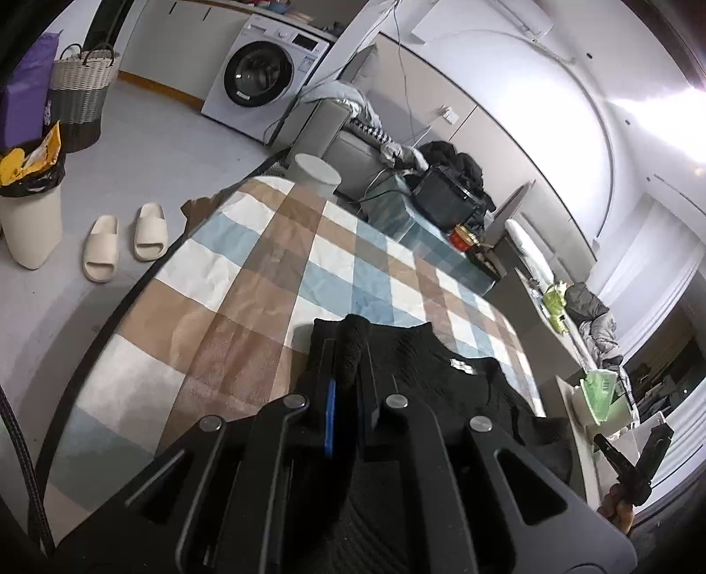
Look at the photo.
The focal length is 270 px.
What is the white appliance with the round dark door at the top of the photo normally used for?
Washing clothes
Distance, the checked tablecloth at pixel [247, 282] to the surface at [354, 139]? Tell me briefly.
Roughly 5.7 feet in a straight line.
depth check: the point at pixel [317, 174] beyond the surface at [331, 164]? (yes/no)
no
Give me the depth of the surface at [354, 139]. Tell me briefly.
5.6 feet or so.
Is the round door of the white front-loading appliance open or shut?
Shut
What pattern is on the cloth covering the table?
It has a checked pattern of brown, blue and white squares.
